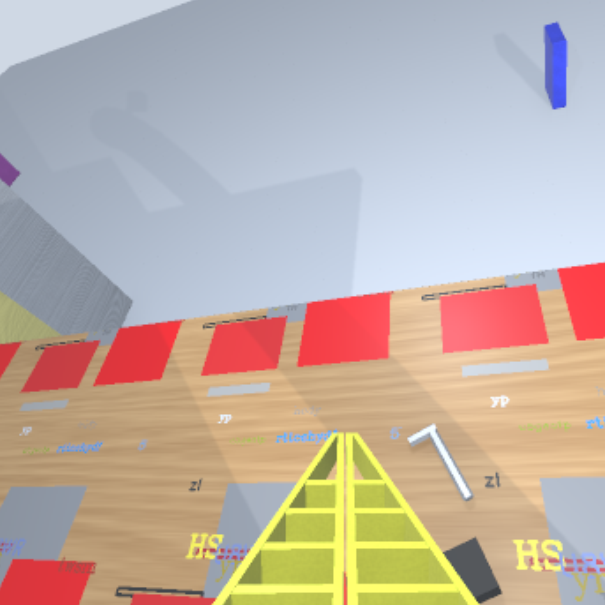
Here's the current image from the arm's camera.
> Checking: how far is the spot at pixel [170, 567] from my camera right now?
A) 18.2 inches
B) 31.1 inches
C) 10.6 inches
D) 53.2 inches
A
> Can you tell me which is farther away, the hex key @ [445, 459] or the block @ [473, 570]?
A) the hex key
B) the block
A
> Range to the spot at pixel [163, 468]?
A) 79.7 inches
B) 32.6 inches
C) 20.8 inches
D) 51.0 inches
C
> The spot at pixel [265, 408] to the block @ [473, 570], how far?
A) 10.1 inches
B) 25.9 inches
C) 16.1 inches
A
> For the spot at pixel [591, 96] and the spot at pixel [411, 60], whose distance to the camera is larger?
A) the spot at pixel [411, 60]
B) the spot at pixel [591, 96]
A
> Between the spot at pixel [496, 22] and the spot at pixel [265, 408], which is further from where the shot was taken?
A) the spot at pixel [496, 22]
B) the spot at pixel [265, 408]
A
> Distance between the hex key @ [445, 459] and the spot at pixel [542, 210] please
A) 20.2 inches
B) 73.2 inches
C) 31.0 inches
D) 47.6 inches
D
> Distance of the spot at pixel [542, 210] from the lens?
A) 122.3 inches
B) 53.7 inches
C) 184.5 inches
D) 81.0 inches
B
